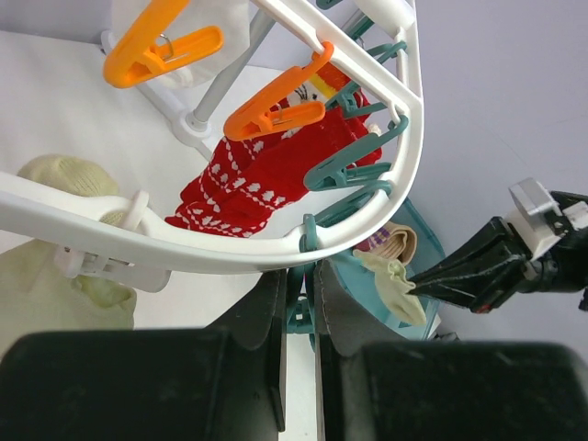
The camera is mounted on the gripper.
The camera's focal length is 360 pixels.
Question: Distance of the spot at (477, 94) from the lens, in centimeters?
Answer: The depth is 70.9 centimeters.

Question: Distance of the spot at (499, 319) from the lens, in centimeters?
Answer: The depth is 77.9 centimeters.

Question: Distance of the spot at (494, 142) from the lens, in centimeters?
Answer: The depth is 70.8 centimeters.

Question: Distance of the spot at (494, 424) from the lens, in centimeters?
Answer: The depth is 2.9 centimeters.

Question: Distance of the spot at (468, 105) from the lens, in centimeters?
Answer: The depth is 72.4 centimeters.

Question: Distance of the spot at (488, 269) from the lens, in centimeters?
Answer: The depth is 38.0 centimeters.

